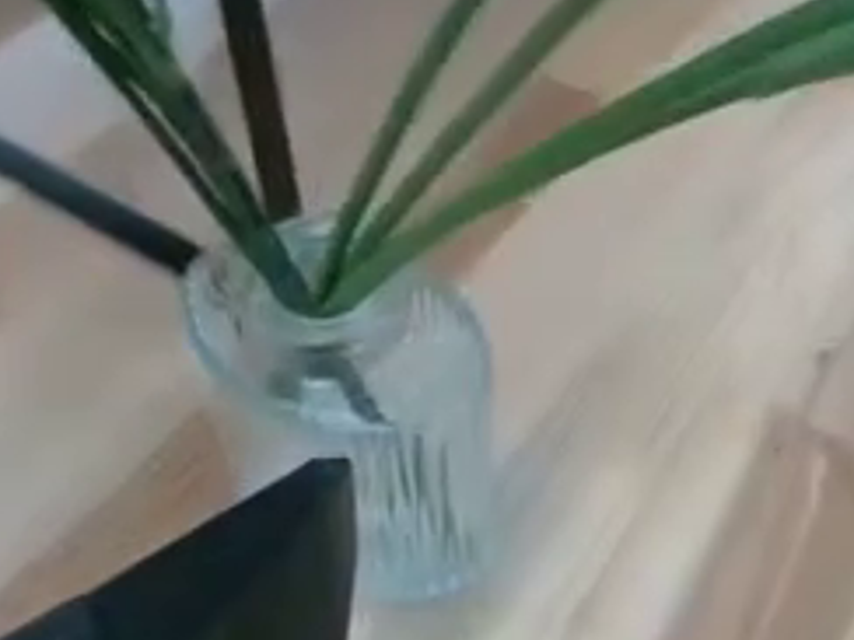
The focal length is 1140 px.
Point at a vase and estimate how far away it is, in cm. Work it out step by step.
Position in the image: (348, 414)
Edge pixels: (308, 442), (477, 324)
Size in pixels = sqrt((477 - 308)^2 + (442 - 324)^2) = 206 px
Real size: about 4.1 cm
Depth = focal length * real size / size in pixels = 1140 * 4.1 / 206 = 22.7 cm
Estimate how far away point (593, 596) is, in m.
0.262
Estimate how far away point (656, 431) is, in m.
0.293
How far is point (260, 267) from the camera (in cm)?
20.5
